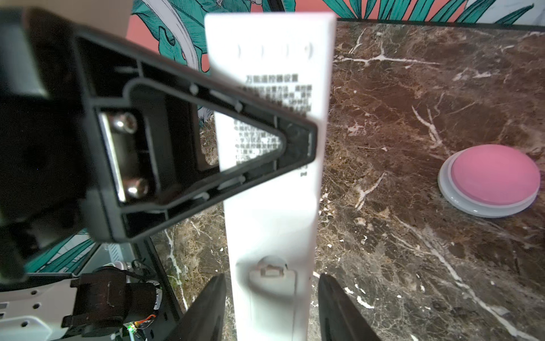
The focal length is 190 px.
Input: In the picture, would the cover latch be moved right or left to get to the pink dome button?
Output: Right.
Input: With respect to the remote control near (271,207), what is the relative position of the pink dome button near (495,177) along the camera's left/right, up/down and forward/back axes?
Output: Right 0.260 meters; up 0.014 meters; forward 0.130 meters.
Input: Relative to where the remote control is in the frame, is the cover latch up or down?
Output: Down.
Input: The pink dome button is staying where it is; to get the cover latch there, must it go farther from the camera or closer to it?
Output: Farther.
